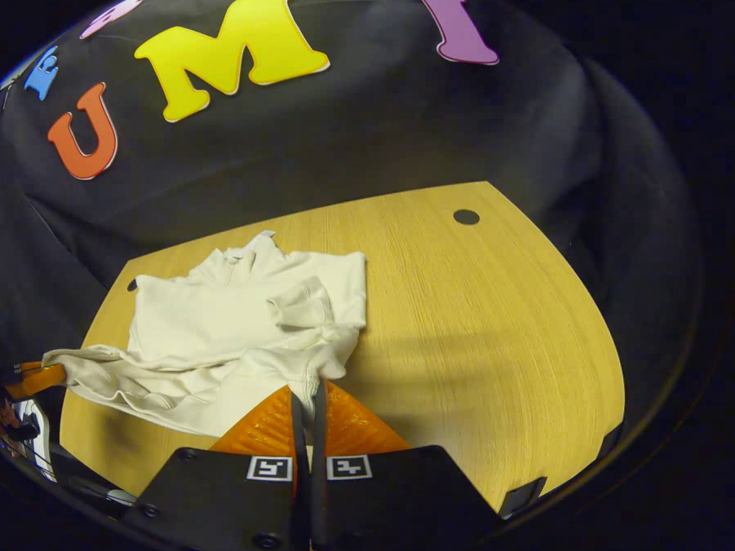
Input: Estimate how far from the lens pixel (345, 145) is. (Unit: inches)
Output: 19.0
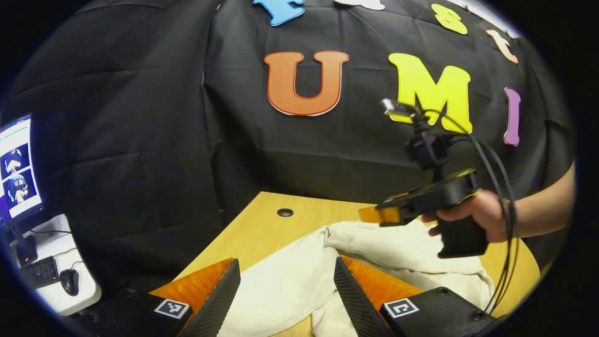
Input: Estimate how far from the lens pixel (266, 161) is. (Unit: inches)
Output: 27.8
